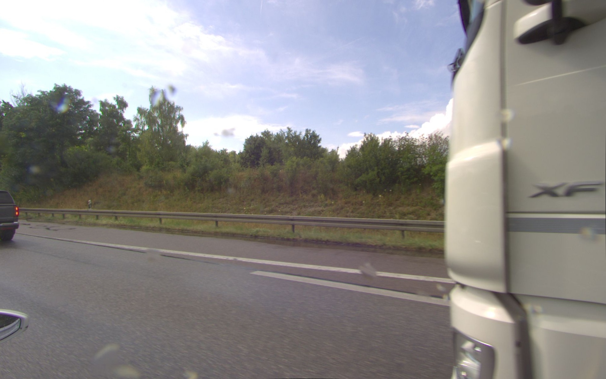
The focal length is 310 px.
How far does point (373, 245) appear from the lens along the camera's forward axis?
912 centimetres

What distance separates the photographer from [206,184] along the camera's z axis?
24.9 m

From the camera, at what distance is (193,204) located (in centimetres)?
2323

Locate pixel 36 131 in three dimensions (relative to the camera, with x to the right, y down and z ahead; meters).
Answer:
(-28.44, -6.50, 32.98)

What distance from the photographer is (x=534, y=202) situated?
1.24m

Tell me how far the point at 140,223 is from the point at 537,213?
17280 mm

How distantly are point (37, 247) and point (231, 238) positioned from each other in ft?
19.2

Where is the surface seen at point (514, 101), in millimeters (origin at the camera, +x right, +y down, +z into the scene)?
(850, -363, 1249)

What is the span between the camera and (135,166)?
41.5 metres

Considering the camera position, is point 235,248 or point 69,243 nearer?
point 235,248

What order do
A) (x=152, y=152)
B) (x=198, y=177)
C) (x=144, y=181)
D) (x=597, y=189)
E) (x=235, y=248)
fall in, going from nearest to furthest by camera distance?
1. (x=597, y=189)
2. (x=235, y=248)
3. (x=198, y=177)
4. (x=144, y=181)
5. (x=152, y=152)

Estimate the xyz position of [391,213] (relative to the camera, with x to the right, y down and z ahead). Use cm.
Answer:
(442, 85, 1552)

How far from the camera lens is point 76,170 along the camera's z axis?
102 feet

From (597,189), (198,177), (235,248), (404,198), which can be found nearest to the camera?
(597,189)

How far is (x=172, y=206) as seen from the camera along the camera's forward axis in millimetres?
24175

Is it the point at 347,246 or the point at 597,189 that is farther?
the point at 347,246

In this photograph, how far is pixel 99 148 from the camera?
148 feet

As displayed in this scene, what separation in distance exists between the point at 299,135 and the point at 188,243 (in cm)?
3350

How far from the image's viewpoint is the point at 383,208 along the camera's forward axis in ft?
52.5

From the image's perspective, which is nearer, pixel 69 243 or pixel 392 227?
pixel 392 227

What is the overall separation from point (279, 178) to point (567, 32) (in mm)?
21573

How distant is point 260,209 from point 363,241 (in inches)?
455

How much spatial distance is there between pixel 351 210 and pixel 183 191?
15754mm
